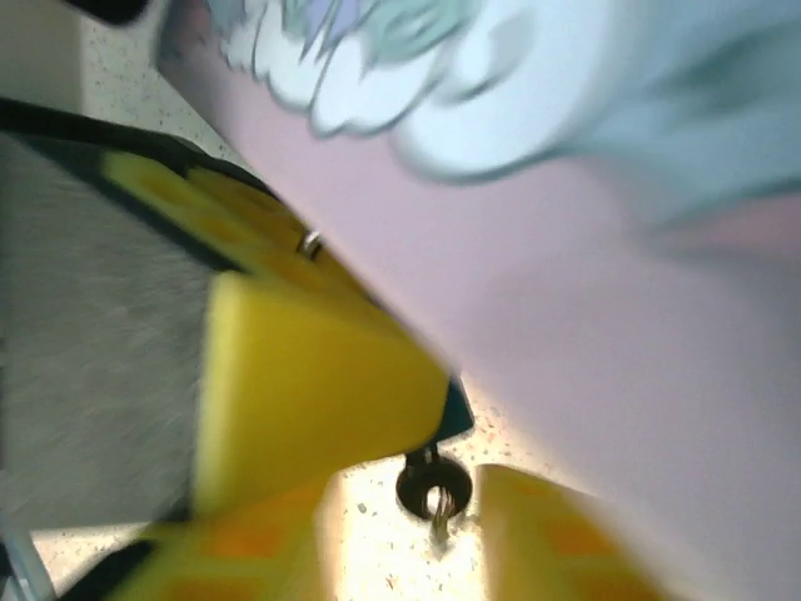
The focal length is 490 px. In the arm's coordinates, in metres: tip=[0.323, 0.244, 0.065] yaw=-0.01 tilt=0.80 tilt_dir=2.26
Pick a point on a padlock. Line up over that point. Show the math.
Padlock: pixel (429, 482)
Where the gripper would land: (409, 487)
Offset right in the image ≈ 0.006 m
Offset up in the image ≈ 0.002 m
Image right, in the arm's axes = (cos(yaw), sin(yaw)) = (cos(-0.01), sin(-0.01)) = (1.000, -0.010)
Image up, in the arm's axes = (-sin(yaw), cos(yaw)) = (0.010, 1.000)
Move = offset right × image right + offset up × image up = 0.006 × (1.000, -0.010) + 0.002 × (0.010, 1.000) = (0.006, 0.002) m
Target = tip + move = (0.323, 0.244) + (0.006, 0.002) = (0.329, 0.246) m
Distance to move = √(0.006² + 0.002²) = 0.006 m
Lined up to begin with (within 0.02 m)? 0.006 < 0.02, so yes
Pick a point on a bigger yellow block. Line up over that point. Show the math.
Bigger yellow block: pixel (301, 376)
Where the gripper would land: (409, 487)
Offset right in the image ≈ 0.005 m, ignoring height (the point only appears left of the landing spot because of the viewpoint)
Offset up in the image ≈ 0.022 m
Image right, in the arm's axes = (cos(yaw), sin(yaw)) = (cos(-0.01), sin(-0.01)) = (1.000, -0.010)
Image up, in the arm's axes = (-sin(yaw), cos(yaw)) = (0.010, 1.000)
Move = offset right × image right + offset up × image up = 0.005 × (1.000, -0.010) + 0.022 × (0.010, 1.000) = (0.005, 0.022) m
Target = tip + move = (0.323, 0.244) + (0.005, 0.022) = (0.328, 0.266) m
Distance to move = √(0.005² + 0.022²) = 0.023 m
Lined up to begin with (within 0.02 m)? 0.023 ≥ 0.02, so no
